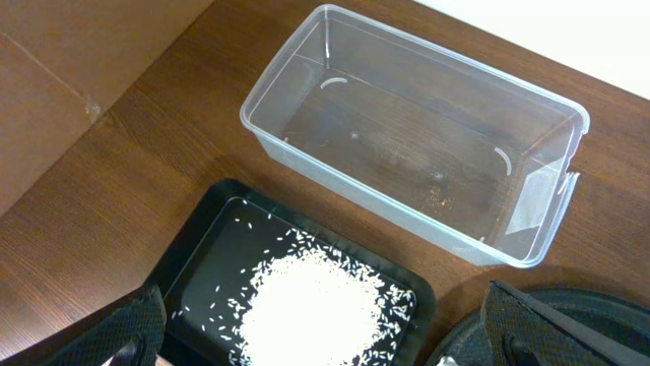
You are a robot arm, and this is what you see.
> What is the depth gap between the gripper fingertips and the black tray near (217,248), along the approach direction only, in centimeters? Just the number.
24
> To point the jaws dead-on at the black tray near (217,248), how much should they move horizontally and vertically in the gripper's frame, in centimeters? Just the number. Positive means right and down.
[-13, 17]
